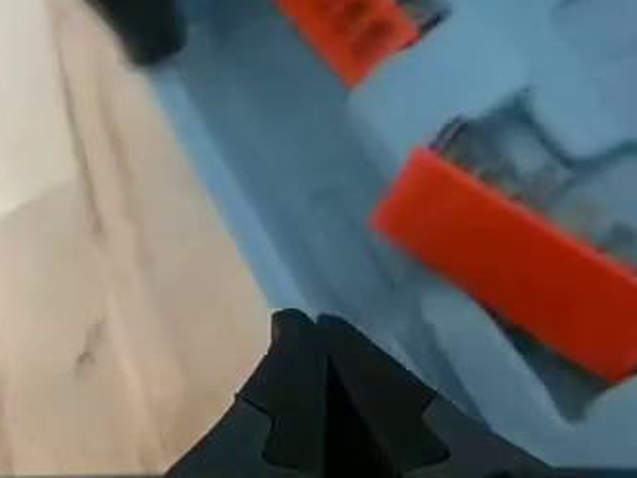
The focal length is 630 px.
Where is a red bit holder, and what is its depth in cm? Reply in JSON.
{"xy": [355, 26], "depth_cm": 13.0}
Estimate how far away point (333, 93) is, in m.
0.136
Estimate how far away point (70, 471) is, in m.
0.168
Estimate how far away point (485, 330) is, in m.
0.109
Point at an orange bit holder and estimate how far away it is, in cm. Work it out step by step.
Pixel: (557, 288)
Endpoints: (498, 314), (552, 223)
Size in the image = sqrt((552 - 498)**2 + (314 - 223)**2) = 106 px
Actual size ~ 1.8 cm
Distance from the camera = focal length * actual size / size in the image = 630 * 1.8 / 106 = 10.7 cm
